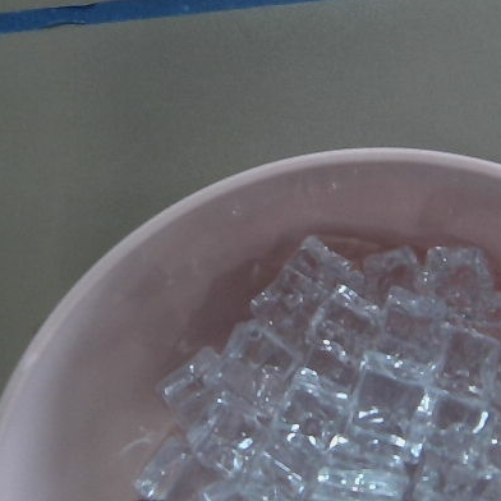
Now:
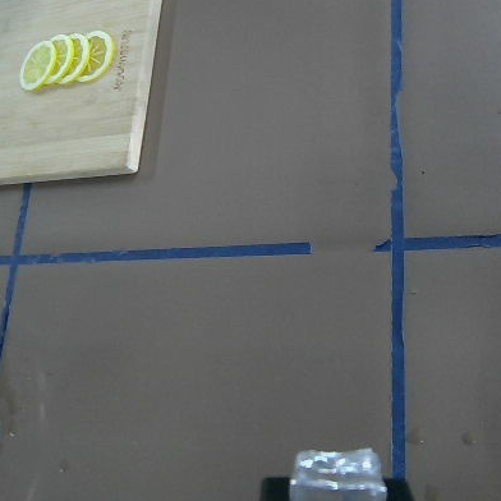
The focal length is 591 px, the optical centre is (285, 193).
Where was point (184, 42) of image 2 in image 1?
out of view
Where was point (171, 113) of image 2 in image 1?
out of view
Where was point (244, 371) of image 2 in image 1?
out of view
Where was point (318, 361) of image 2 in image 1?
out of view
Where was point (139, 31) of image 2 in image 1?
out of view
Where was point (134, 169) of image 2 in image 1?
out of view
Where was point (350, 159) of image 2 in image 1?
out of view
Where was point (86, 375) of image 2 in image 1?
out of view
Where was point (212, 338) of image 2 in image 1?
out of view
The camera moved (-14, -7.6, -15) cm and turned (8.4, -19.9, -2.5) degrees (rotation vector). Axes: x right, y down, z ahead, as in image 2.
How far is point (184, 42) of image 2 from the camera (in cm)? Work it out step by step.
In image 1: out of view, so can't triangulate
Estimated depth ≈ 60.8 cm
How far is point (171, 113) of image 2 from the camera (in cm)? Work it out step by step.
In image 1: out of view, so can't triangulate
Estimated depth ≈ 58.7 cm
